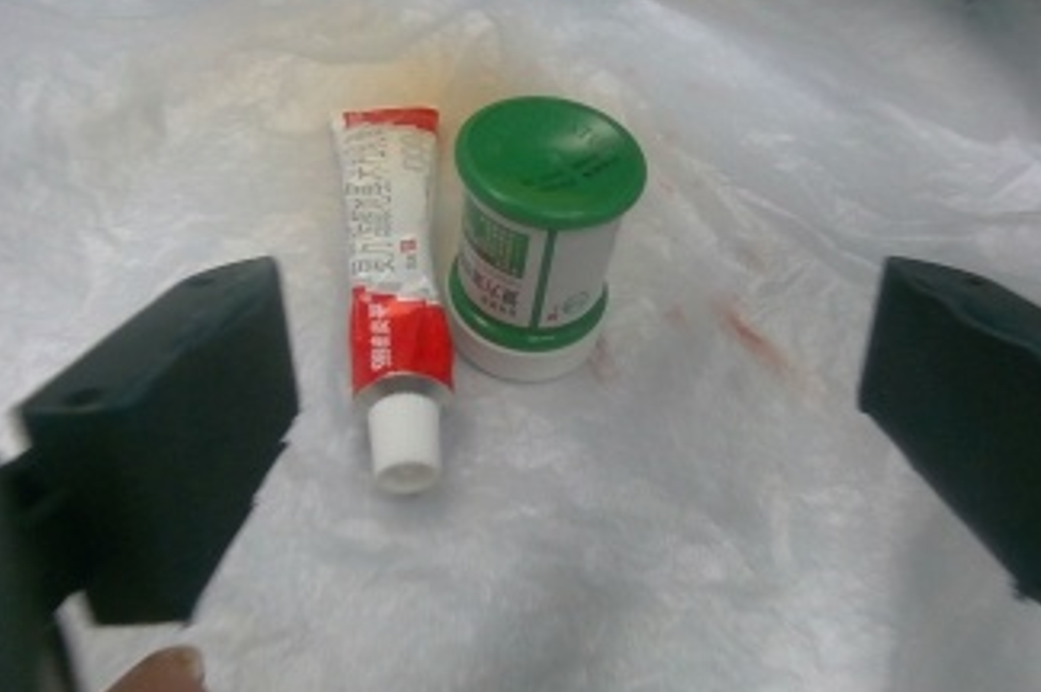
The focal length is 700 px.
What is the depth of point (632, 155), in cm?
14.4
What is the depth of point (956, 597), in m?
0.151
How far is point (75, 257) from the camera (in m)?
0.165
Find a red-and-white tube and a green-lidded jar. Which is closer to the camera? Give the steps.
Red-and-white tube: pixel (385, 139), depth ≈ 20.2 cm
Green-lidded jar: pixel (552, 164), depth ≈ 13.9 cm
Depths: 13.9 < 20.2
Closer: green-lidded jar
